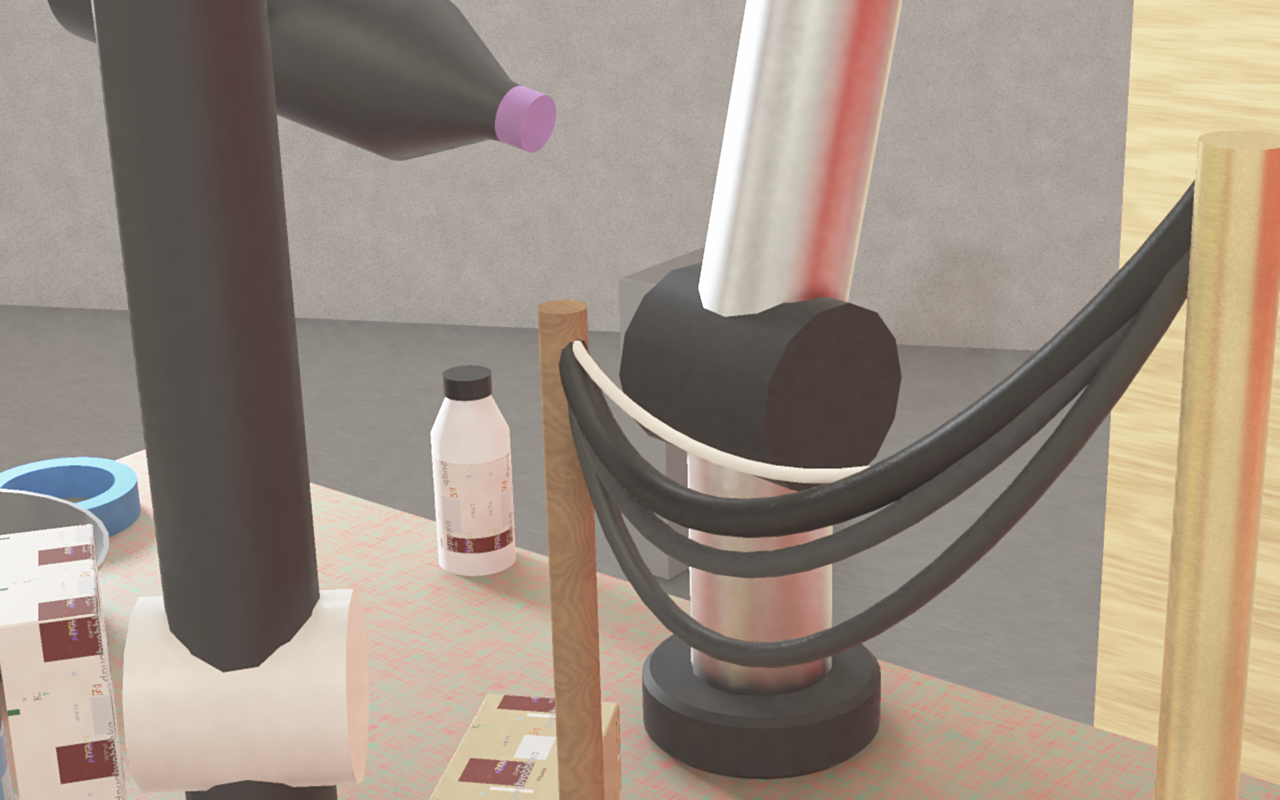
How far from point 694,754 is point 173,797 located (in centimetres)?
26.2

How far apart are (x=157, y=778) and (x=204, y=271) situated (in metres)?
0.211

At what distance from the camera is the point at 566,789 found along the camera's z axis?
76.5 centimetres

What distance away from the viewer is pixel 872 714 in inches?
41.14

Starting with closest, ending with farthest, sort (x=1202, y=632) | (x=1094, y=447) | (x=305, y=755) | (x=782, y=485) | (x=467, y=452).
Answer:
(x=1202, y=632) < (x=305, y=755) < (x=782, y=485) < (x=467, y=452) < (x=1094, y=447)

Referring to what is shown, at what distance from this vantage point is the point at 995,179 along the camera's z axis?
4416mm

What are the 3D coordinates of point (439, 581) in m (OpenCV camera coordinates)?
(-0.124, 0.112, 1.259)

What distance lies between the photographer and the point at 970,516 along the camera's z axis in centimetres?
365.0

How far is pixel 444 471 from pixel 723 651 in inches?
23.79

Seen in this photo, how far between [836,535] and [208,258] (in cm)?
27.1

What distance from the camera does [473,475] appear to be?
1243 millimetres

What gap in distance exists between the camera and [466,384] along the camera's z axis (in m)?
1.233

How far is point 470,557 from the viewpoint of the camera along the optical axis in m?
1.261

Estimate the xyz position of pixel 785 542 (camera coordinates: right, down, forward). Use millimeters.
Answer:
(72, 70, 1007)

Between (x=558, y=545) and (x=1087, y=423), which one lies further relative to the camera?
(x=558, y=545)

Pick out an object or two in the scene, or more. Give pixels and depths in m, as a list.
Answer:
- bottle (385, 76): 1.020 m

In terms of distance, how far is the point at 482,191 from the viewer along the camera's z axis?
4687 mm
